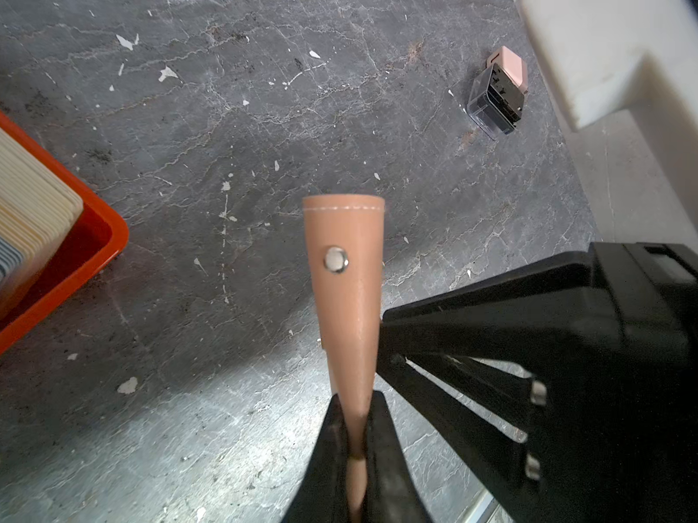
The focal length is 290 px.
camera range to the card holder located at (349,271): 76 mm
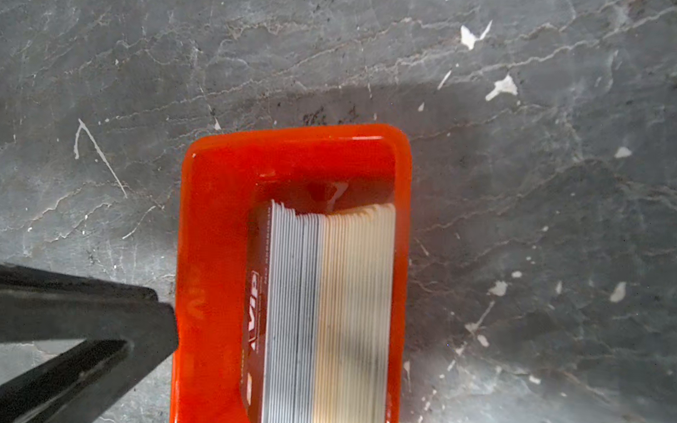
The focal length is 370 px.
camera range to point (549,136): 145 mm
